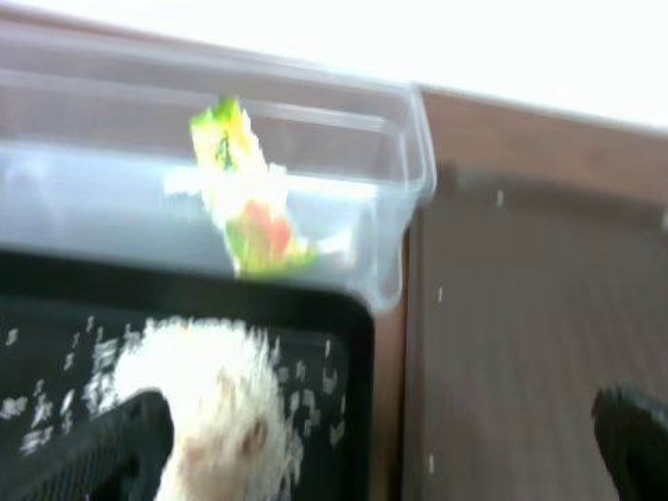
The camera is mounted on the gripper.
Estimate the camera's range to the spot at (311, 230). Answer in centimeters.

27.1 centimeters.

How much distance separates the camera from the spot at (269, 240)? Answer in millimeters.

287 millimeters.

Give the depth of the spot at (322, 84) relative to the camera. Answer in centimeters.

31.7 centimeters.

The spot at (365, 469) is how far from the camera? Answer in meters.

0.217 meters.

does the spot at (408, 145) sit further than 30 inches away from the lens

No.

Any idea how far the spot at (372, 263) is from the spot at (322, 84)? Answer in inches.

5.1 inches.

